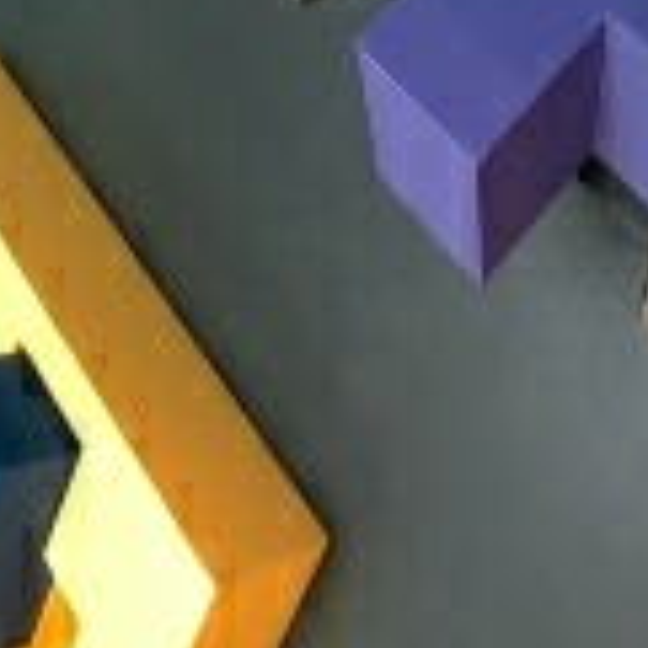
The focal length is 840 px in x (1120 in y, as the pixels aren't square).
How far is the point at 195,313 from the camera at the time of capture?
0.311 meters

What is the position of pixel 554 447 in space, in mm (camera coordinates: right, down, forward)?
(64, 26, 227)

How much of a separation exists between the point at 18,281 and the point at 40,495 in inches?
2.11

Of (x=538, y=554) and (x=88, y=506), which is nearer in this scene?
(x=538, y=554)

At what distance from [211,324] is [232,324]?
0.011 m

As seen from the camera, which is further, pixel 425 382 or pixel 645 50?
pixel 425 382

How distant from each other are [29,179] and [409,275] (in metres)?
0.152

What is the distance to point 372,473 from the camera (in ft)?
0.869

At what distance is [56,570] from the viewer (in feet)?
0.902

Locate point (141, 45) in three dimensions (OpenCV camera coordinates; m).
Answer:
(-0.068, -0.079, 0.325)

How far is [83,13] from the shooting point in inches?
13.60

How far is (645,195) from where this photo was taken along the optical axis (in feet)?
0.523

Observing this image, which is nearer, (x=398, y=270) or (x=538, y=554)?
(x=538, y=554)

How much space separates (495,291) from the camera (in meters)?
0.237

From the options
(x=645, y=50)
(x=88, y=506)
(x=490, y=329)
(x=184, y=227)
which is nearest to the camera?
(x=645, y=50)

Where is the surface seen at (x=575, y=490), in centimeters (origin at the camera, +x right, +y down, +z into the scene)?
(6.9, 3.4, 22.3)

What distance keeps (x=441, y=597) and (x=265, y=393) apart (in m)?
0.081

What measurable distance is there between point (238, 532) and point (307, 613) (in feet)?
0.149

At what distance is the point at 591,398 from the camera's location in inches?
8.65

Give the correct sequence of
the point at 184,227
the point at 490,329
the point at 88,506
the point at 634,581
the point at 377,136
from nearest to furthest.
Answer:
the point at 377,136
the point at 634,581
the point at 490,329
the point at 88,506
the point at 184,227

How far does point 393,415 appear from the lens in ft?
0.850

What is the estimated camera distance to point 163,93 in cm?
31.8

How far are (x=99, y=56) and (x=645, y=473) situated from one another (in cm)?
24.0
